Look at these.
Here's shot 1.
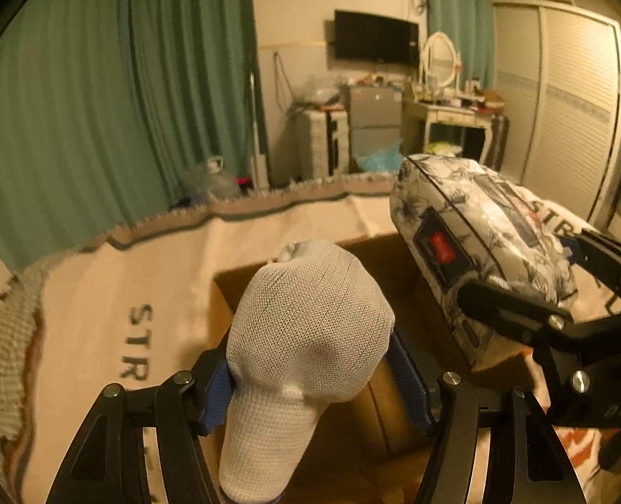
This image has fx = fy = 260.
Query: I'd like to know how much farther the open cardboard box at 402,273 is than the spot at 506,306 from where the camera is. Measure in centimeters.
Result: approx. 18.1 cm
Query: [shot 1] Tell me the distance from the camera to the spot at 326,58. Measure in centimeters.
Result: approx. 150.3 cm
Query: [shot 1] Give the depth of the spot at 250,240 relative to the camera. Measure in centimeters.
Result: approx. 38.3 cm
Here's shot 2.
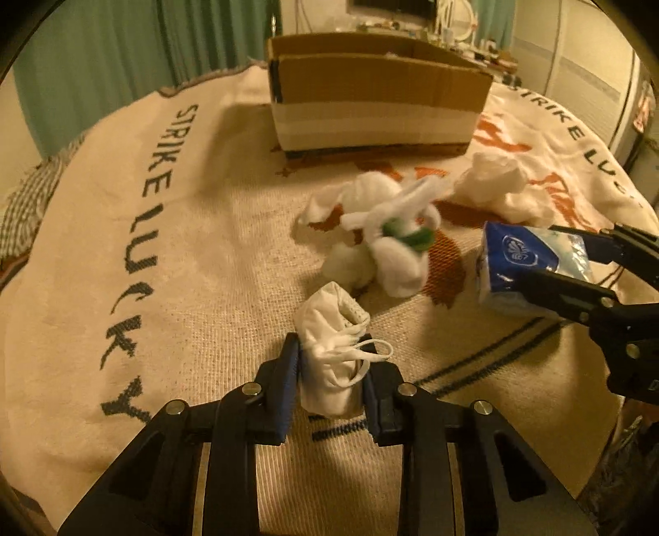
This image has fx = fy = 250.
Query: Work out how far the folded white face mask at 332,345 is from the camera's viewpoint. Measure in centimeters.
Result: approx. 9.9 cm
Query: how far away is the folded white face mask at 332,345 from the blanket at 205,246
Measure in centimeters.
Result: approx. 13.5 cm
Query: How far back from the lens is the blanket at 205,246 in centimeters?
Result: approx. 17.9 cm
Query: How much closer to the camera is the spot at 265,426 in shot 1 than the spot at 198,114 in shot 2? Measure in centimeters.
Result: 21.6 cm
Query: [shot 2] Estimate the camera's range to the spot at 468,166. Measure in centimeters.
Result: approx. 22.0 cm
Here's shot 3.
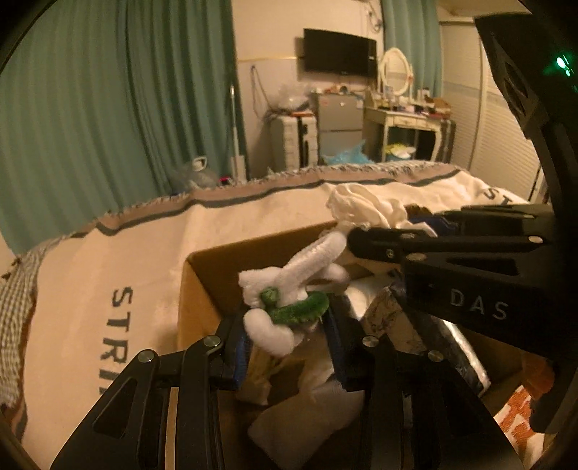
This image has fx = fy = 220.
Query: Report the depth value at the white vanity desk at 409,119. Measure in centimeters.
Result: approx. 149.5 cm
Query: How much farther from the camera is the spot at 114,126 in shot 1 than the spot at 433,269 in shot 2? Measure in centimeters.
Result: 89.1 cm
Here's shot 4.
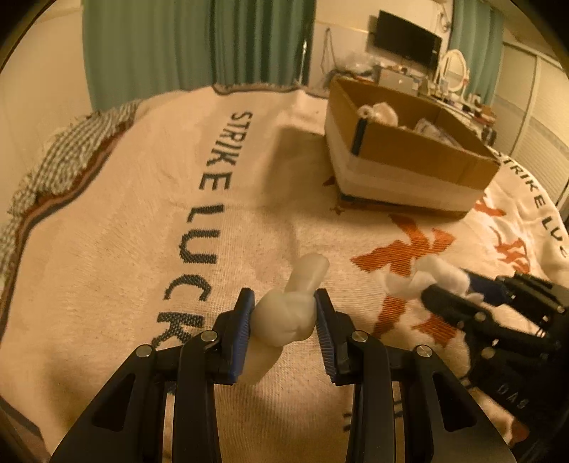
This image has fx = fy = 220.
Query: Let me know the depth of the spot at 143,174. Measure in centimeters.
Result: approx. 21.3 cm
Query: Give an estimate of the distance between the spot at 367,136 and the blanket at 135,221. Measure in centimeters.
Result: approx. 23.7 cm
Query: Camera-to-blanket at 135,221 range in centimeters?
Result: approx. 19.0 cm
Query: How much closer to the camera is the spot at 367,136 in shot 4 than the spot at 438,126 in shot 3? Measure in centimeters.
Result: 137.9 cm
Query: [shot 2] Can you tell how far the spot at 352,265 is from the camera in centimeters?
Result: approx. 13.7 cm
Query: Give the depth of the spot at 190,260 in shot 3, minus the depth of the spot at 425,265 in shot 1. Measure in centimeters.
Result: 4.3 cm
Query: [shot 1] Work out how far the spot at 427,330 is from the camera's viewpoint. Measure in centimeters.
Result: approx. 25.3 cm
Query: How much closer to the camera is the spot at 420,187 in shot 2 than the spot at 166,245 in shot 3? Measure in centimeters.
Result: 18.9 cm
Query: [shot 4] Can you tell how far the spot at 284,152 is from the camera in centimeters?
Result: approx. 29.3 cm
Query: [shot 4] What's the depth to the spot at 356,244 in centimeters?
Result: approx. 20.7 cm
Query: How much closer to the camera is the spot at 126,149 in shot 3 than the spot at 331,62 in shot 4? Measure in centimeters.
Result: 26.5 cm
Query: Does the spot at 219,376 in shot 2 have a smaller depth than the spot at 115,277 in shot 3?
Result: yes
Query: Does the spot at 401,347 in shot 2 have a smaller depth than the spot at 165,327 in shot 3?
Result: yes
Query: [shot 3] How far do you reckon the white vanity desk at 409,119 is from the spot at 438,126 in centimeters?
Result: approx. 39.3 cm
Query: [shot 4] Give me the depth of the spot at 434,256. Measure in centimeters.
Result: approx. 12.3 cm
